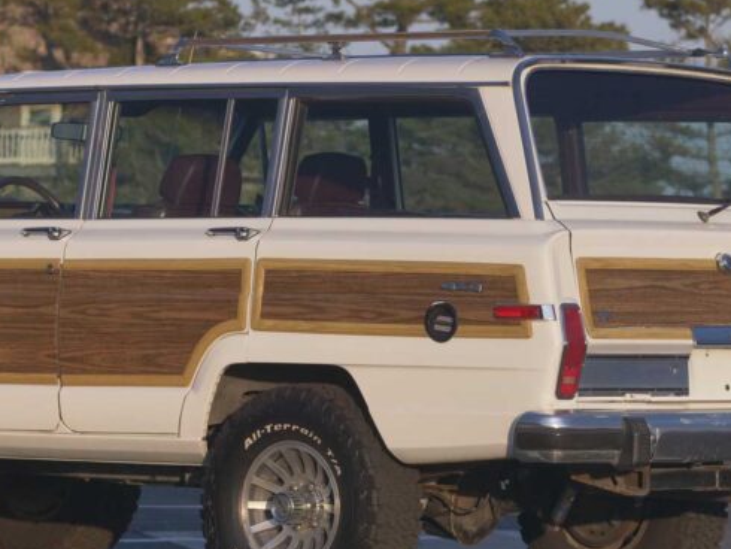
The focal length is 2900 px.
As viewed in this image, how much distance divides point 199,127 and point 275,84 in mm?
385

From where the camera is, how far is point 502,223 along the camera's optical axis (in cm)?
1056

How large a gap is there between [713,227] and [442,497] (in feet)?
4.90

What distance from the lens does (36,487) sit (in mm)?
12870

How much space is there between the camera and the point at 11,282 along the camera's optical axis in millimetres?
11555

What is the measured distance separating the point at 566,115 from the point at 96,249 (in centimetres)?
192

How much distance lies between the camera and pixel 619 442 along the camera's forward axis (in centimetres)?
1020

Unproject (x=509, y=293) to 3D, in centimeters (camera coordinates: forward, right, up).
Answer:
(1027, 51, -7)

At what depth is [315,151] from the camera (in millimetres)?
11322

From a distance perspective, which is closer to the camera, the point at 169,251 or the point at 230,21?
the point at 169,251

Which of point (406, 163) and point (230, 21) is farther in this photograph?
point (230, 21)

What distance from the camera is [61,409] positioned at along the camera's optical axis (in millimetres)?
11439

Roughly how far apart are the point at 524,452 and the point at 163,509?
629 cm

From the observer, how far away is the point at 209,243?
11.1 metres

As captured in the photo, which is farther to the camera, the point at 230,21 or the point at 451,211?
the point at 230,21

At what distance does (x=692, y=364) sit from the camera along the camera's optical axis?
34.8ft

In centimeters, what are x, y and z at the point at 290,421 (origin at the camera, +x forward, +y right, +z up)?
(1080, -28, -55)

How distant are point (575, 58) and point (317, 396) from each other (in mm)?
1637

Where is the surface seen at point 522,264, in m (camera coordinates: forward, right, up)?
(10.27, 0.55, 0.03)

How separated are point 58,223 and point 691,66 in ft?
8.50

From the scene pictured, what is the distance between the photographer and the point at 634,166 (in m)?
11.2
